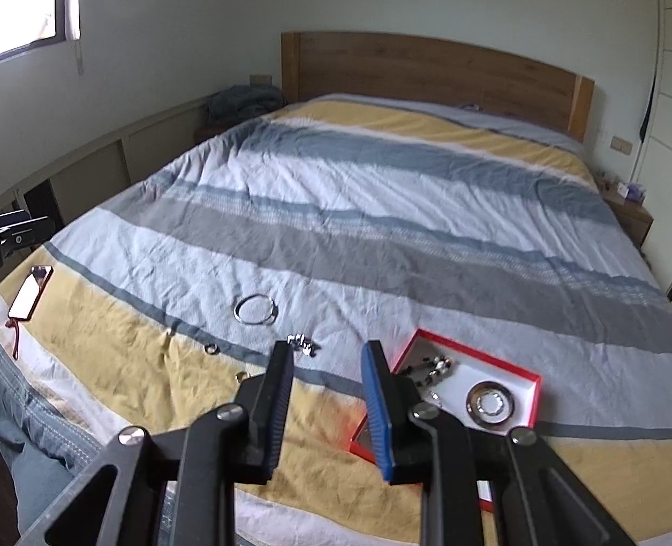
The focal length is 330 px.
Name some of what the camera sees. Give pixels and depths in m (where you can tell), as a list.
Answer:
- red-rimmed white box (530, 398): 0.382 m
- red strap (16, 338)
- silver bangle (256, 310)

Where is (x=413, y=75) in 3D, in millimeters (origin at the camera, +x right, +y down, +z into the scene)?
(432, -1075, 1529)

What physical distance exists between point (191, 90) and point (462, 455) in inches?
83.19

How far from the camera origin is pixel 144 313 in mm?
491

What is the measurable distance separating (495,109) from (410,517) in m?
1.84

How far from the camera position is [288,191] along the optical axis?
2.830 ft

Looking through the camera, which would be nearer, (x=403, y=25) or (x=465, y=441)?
(x=465, y=441)

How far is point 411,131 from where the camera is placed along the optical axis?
1.32 m

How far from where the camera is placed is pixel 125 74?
1.14 m

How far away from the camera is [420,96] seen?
5.203ft

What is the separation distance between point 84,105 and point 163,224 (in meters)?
0.99

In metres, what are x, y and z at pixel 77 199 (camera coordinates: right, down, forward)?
(-1.203, -0.336, 1.153)

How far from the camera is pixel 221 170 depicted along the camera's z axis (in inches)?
38.29

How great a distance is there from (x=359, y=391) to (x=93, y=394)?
392mm

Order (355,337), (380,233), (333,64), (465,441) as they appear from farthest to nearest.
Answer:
(333,64) → (380,233) → (355,337) → (465,441)

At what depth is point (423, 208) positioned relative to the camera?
2.628ft

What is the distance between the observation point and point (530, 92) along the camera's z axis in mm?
1350

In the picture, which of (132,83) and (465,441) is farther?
(132,83)
